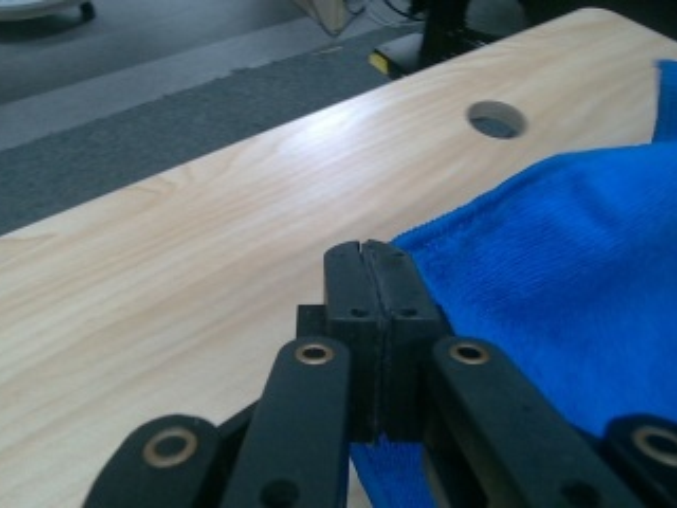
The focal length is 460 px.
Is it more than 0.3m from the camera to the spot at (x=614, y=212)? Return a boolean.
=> false
